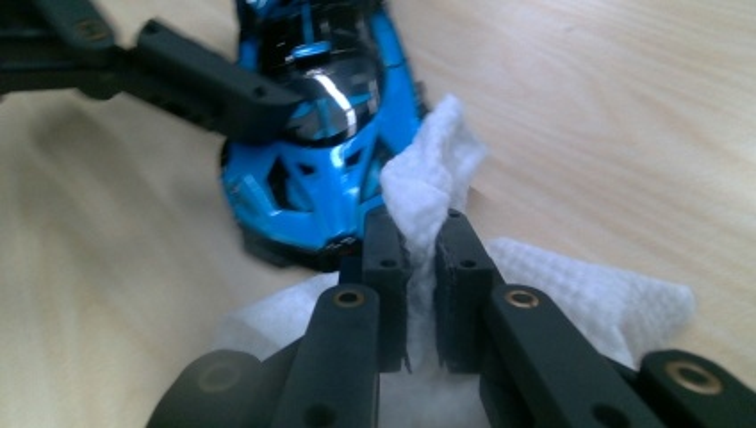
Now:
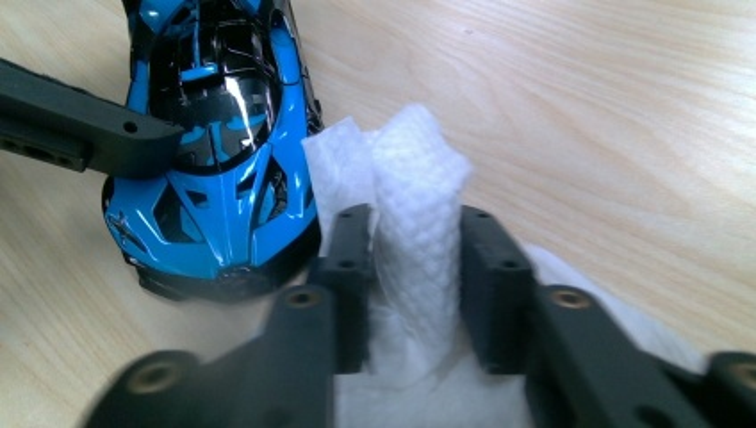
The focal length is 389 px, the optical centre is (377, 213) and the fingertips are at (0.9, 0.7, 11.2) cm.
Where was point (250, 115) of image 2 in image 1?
[355, 94]
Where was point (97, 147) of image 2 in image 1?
[227, 108]
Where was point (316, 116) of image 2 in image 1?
[422, 98]
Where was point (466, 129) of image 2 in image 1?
[570, 129]
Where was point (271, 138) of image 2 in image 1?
[378, 116]
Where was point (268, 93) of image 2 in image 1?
[373, 73]
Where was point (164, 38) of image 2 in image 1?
[272, 19]
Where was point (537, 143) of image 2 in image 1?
[651, 147]
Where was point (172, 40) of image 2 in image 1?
[281, 20]
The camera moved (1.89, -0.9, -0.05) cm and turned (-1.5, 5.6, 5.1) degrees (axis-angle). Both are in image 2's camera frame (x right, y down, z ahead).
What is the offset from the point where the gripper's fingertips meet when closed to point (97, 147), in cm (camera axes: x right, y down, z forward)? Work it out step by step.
Match in image 1: (227, 108)
Lens distortion: small
Without the rotation = (227, 108) rotated by (1.5, -5.6, -5.1) degrees = (170, 108)
Parallax in x = 170 - 97 = 73 px
Pixels from centre = 170 - 377 = -207 px
Depth = (focal length * move right - pixels from centre * move ahead) / parallax = (389 * 1.89 - (-207) * (-0.05)) / 73 = (735.21 - 10.35) / 73 = 724.86 / 73 = 9.9 cm
Right of the camera = (x - centre x) * depth / focal length = (97 - 377) * 9.9 / 389 = -7.1 cm
Down from the camera = (y - centre y) * depth / focal length = (147 - 213) * 9.9 / 389 = -1.7 cm
Offset = (right, down, depth) - fingertips = (-7.1, -1.7, 9.9) - (0.9, 0.7, 11.2) = (-8.0, -2.4, -1.3) cm
Between the fingers? no
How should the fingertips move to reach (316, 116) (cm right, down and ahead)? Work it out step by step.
Match in image 1: (422, 98)
Lens distortion: small
Without the rotation = (422, 98) rotated by (1.5, -5.6, -5.1) degrees = (373, 86)
Parallax in x = 373 - 316 = 57 px
Pixels from centre = 373 - 377 = -4 px
Depth = (focal length * move right - pixels from centre * move ahead) / parallax = (389 * 1.89 - (-4) * (-0.05)) / 57 = (735.21 - 0.2) / 57 = 735.01 / 57 = 12.9 cm
Right of the camera = (x - centre x) * depth / focal length = (316 - 377) * 12.9 / 389 = -2.0 cm
Down from the camera = (y - centre y) * depth / focal length = (116 - 213) * 12.9 / 389 = -3.2 cm
Offset = (right, down, depth) - fingertips = (-2.0, -3.2, 12.9) - (0.9, 0.7, 11.2) = (-2.9, -3.9, 1.7) cm
Between the fingers? no
